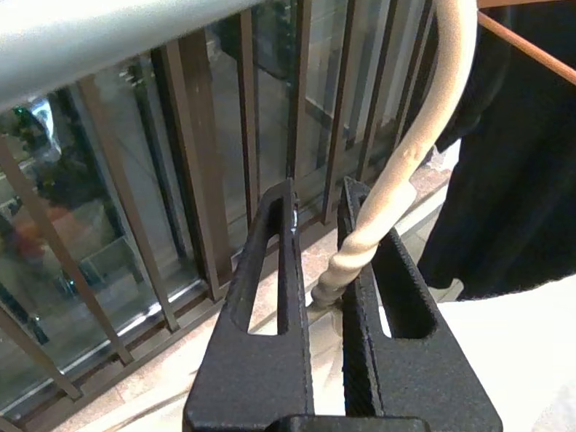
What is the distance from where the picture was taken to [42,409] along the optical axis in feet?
3.248

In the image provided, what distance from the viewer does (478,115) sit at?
724 millimetres

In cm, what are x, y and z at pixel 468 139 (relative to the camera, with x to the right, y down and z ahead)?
(28.9, -12.3, 76.3)

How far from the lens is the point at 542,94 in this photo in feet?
2.130

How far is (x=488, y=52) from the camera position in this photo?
649 millimetres

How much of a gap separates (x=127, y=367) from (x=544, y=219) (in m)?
0.913

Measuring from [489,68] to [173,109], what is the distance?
18.56 inches

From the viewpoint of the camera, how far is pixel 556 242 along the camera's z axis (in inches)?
28.93

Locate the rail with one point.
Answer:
[26,41]

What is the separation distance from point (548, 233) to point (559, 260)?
4.6 centimetres

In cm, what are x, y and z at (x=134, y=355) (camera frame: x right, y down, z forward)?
(-35.7, 32.4, 108.9)

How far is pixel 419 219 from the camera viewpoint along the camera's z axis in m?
1.433

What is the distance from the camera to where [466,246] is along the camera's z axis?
87.1 cm

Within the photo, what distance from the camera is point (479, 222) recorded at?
82.5 centimetres
